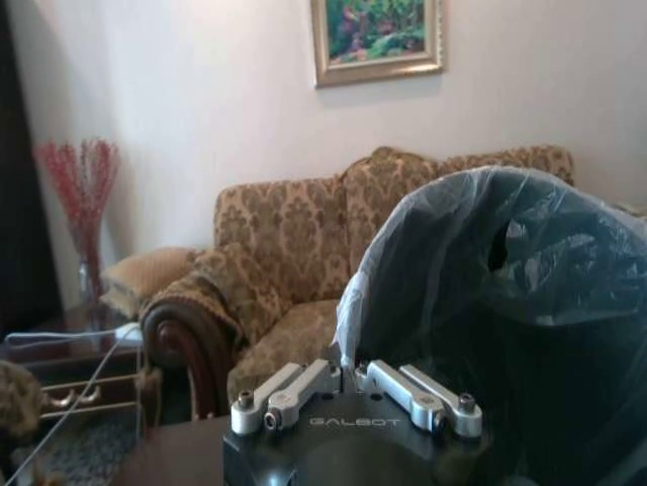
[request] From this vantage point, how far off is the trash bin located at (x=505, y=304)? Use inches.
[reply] Approximately 11.7 inches
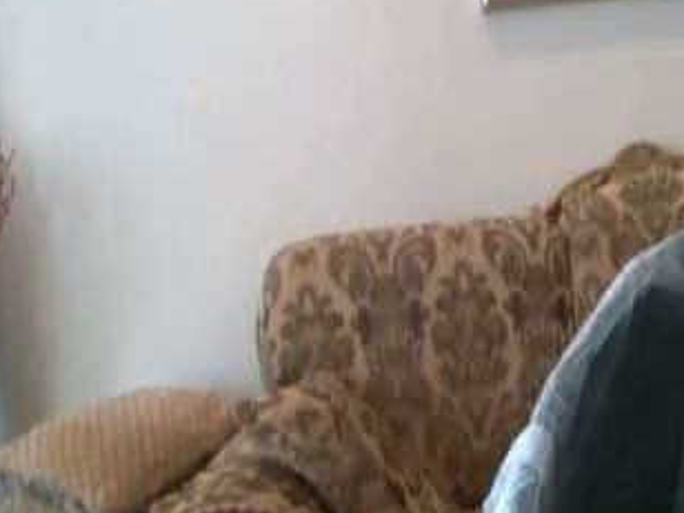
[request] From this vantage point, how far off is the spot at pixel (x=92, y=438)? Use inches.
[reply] Approximately 64.5 inches
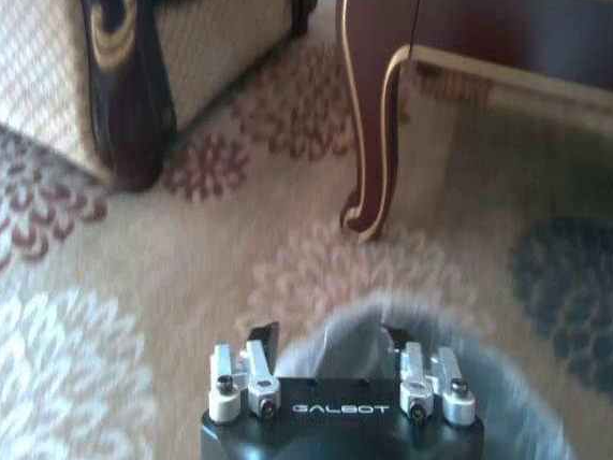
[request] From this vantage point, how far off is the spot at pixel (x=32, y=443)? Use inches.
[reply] Approximately 19.9 inches
